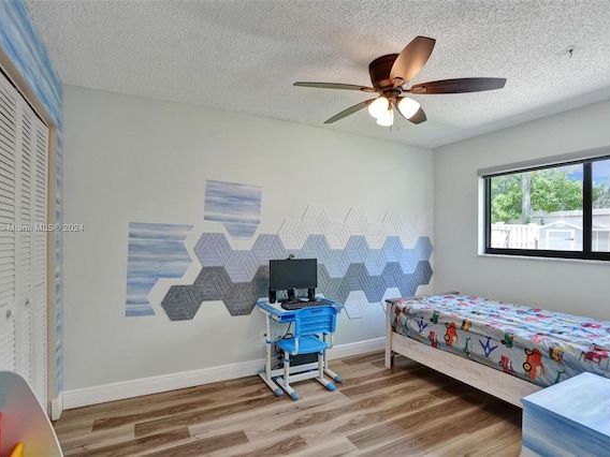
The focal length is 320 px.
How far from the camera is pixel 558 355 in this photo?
6.74 feet

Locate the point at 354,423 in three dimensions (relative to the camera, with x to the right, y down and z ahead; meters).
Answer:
(0.35, 1.39, 2.29)

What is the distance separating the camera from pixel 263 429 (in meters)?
2.16

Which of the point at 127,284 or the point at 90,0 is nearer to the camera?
the point at 90,0

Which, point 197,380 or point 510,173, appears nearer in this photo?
point 197,380

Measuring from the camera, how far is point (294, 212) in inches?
128

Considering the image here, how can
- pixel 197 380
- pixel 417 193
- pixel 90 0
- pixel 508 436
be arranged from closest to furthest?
pixel 90 0 → pixel 508 436 → pixel 197 380 → pixel 417 193

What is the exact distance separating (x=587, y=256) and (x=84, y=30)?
4147 millimetres

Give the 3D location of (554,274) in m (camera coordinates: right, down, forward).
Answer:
(2.31, 0.42, 3.07)

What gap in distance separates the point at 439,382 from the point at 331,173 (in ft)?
7.46

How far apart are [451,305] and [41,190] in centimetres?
344

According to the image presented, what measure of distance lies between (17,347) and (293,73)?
232 centimetres

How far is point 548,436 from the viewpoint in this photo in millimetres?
1310

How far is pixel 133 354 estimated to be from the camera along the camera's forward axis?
2.52 m

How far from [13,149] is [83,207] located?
0.93 meters

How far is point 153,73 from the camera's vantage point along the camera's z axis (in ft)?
7.26

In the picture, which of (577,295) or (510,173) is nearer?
(577,295)

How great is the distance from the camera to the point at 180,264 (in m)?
2.68

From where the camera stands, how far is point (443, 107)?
9.46 ft

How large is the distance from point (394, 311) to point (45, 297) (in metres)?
2.91

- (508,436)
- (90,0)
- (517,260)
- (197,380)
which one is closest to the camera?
(90,0)

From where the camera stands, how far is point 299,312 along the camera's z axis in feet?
8.81

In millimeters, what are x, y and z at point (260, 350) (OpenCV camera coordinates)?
(-432, 1168, 3031)
